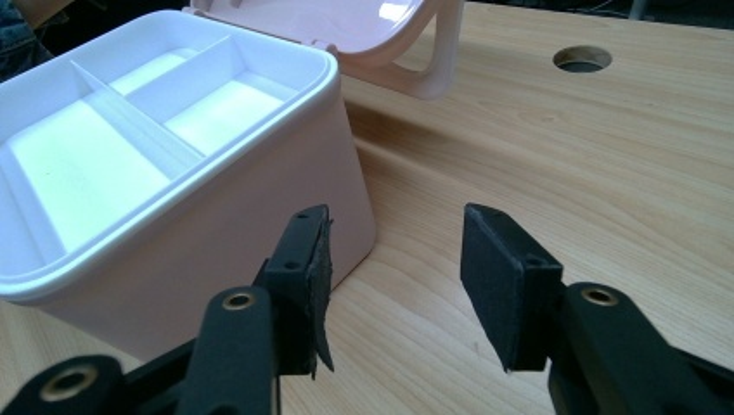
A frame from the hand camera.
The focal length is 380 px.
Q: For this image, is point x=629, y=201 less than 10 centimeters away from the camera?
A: no
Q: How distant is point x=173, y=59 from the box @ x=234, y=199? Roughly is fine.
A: 19 centimeters
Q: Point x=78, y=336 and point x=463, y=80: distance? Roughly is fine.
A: 39 centimeters
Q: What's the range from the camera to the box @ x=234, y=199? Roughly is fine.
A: 15 centimeters
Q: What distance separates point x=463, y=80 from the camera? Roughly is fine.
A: 37 centimeters
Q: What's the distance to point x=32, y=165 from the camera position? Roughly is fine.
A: 22 centimeters
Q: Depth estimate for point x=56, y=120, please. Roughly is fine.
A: 26 centimeters
